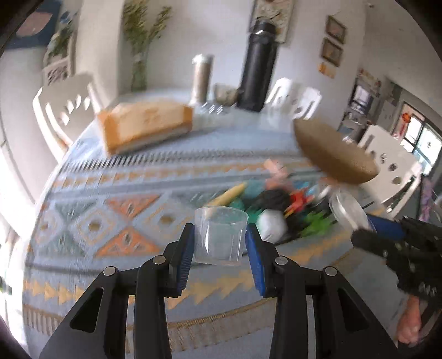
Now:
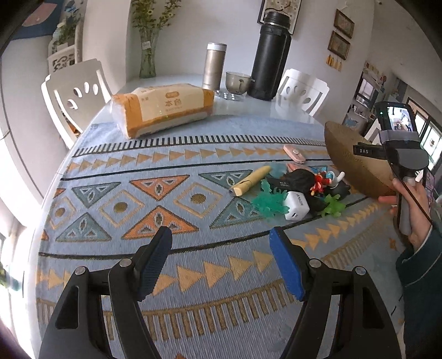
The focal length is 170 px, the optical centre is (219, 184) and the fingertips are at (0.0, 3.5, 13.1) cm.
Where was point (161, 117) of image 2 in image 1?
[140, 134]
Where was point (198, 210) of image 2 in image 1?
[166, 231]
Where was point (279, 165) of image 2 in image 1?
[257, 182]
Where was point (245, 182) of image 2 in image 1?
[218, 201]
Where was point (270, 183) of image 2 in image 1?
[244, 202]
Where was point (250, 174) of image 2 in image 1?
[225, 192]
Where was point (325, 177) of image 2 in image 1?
[307, 193]
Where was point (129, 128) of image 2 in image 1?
[108, 146]
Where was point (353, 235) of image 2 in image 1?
[338, 255]
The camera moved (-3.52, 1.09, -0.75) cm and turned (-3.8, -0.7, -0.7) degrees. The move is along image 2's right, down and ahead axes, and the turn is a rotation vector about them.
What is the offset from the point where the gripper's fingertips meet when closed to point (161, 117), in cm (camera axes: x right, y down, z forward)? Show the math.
Same point in image 1: (140, 134)
Lens distortion: too large to triangulate
Depth by eye ≈ 28.2 cm
Right of the camera ≈ -10.6 cm
Down from the camera ≈ -12.3 cm
From the fingertips = (right, down, depth) − fingertips = (-10.6, -12.3, 28.2) − (0.0, 3.5, 13.1) = (-10.6, -15.8, 15.1) cm
Would closing now pinch that exact spot? no
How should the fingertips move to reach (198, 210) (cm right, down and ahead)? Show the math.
Same point in image 1: (166, 231)
Lens distortion: too large to triangulate
Depth by eye ≈ 19.8 cm
Right of the camera = (x − centre x) × depth / focal length = (198 − 219) × 19.8 / 170 = -2.4 cm
Down from the camera = (y − centre y) × depth / focal length = (210 − 184) × 19.8 / 170 = 3.0 cm
From the fingertips = (right, down, depth) − fingertips = (-2.4, 3.0, 19.8) − (0.0, 3.5, 13.1) = (-2.4, -0.5, 6.7) cm
Would closing now pinch that exact spot? no
